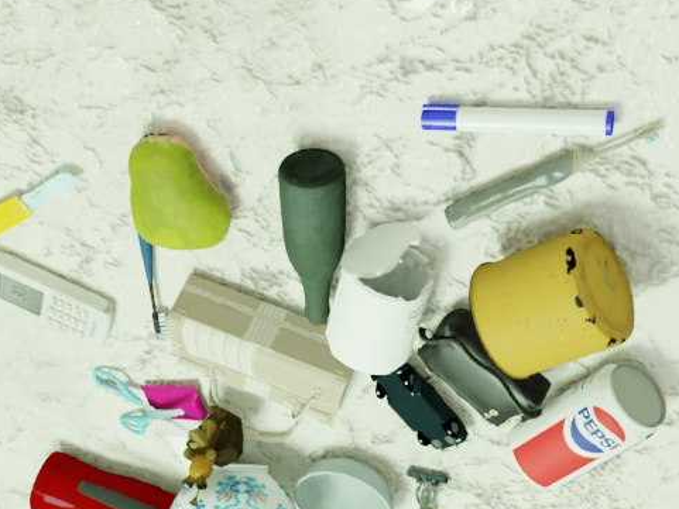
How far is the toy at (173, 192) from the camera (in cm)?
111.8
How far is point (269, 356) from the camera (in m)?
1.24
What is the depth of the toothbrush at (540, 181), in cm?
98.9
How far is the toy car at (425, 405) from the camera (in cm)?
120.9
